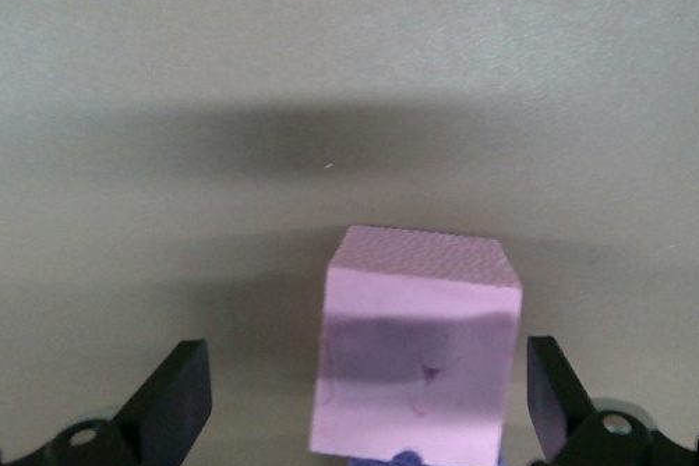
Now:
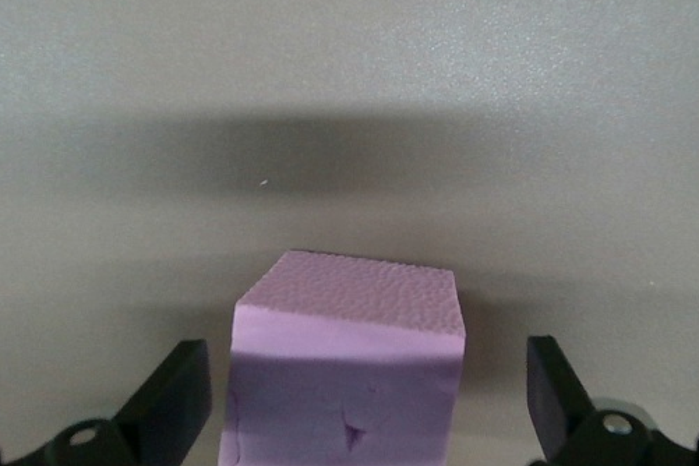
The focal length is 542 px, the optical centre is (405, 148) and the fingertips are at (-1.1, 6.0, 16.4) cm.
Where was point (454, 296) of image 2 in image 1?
[504, 259]
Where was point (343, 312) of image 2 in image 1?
[417, 272]
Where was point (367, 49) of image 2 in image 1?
[418, 45]
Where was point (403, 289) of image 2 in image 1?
[460, 254]
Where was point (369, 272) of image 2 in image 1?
[427, 241]
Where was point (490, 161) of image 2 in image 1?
[527, 142]
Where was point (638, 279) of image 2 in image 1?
[659, 243]
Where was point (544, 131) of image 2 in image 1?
[576, 115]
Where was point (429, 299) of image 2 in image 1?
[484, 261]
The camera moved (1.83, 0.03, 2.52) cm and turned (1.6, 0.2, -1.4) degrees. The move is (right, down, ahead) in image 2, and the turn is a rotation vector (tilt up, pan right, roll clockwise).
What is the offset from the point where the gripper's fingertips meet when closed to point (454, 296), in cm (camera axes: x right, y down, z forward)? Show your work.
In image 1: (504, 259)
Lens distortion: small
With the camera's turn undone = (504, 259) rotated by (-1.6, -0.2, 1.4) degrees = (500, 277)
Parallax in x = 500 - 454 = 46 px
Pixels from centre = 500 - 405 = 95 px
Depth = (focal length * move right - pixels from centre * move ahead) / parallax = (542 * 1.83 - 95 * 2.52) / 46 = (991.86 - 239.4) / 46 = 752.46 / 46 = 16.4 cm
Right of the camera = (x - centre x) * depth / focal length = (454 - 405) * 16.4 / 542 = 1.5 cm
Down from the camera = (y - centre y) * depth / focal length = (296 - 148) * 16.4 / 542 = 4.5 cm
Offset = (right, down, depth) - fingertips = (1.5, 4.5, 16.4) - (-1.1, 6.0, 16.4) = (2.6, -1.5, 0.0) cm
Between the fingers? maybe
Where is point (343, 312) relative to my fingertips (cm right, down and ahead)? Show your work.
In image 1: (417, 272)
Lens distortion: small
With the camera's turn undone = (417, 272) rotated by (-1.6, -0.2, 1.4) degrees = (412, 288)
Parallax in x = 412 - 343 = 69 px
Pixels from centre = 412 - 405 = 7 px
Depth = (focal length * move right - pixels from centre * move ahead) / parallax = (542 * 1.83 - 7 * 2.52) / 69 = (991.86 - 17.64) / 69 = 974.22 / 69 = 14.1 cm
Right of the camera = (x - centre x) * depth / focal length = (343 - 405) * 14.1 / 542 = -1.6 cm
Down from the camera = (y - centre y) * depth / focal length = (312 - 148) * 14.1 / 542 = 4.3 cm
Offset = (right, down, depth) - fingertips = (-1.6, 4.3, 14.1) - (-1.1, 6.0, 16.4) = (-0.5, -1.7, -2.3) cm
Between the fingers? no
